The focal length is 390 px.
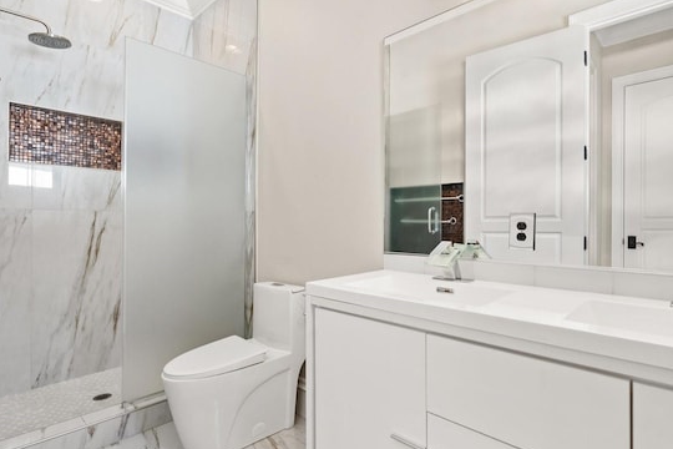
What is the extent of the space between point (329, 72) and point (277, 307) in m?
1.24

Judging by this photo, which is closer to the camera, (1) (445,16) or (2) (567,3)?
(2) (567,3)

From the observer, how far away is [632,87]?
110cm

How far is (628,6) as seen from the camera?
1111 millimetres

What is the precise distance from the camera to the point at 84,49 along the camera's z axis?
263 cm

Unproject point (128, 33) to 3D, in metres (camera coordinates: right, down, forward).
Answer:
(-1.47, -1.36, 2.83)

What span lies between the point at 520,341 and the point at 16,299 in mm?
2770

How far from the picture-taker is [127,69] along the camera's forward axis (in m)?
1.91

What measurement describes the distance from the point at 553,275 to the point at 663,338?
22.4 inches

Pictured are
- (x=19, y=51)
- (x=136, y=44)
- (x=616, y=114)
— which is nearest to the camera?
(x=616, y=114)

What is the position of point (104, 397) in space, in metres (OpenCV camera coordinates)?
(-1.31, 0.98, 2.28)

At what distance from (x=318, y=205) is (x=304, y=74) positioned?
0.73m

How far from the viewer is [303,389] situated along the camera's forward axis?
7.00 feet

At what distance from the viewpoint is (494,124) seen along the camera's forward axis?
141cm

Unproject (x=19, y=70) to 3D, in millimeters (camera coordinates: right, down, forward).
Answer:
(-1878, -915, 2396)

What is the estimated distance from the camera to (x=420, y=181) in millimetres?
1639

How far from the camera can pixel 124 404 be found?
2.01 m

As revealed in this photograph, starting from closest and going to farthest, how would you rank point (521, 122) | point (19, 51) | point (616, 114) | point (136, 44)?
point (616, 114)
point (521, 122)
point (136, 44)
point (19, 51)

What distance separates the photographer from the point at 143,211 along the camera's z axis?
6.49ft

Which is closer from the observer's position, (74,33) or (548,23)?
(548,23)

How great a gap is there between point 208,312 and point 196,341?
0.16 m

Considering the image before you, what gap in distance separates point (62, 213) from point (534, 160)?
272cm

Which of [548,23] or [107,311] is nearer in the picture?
[548,23]
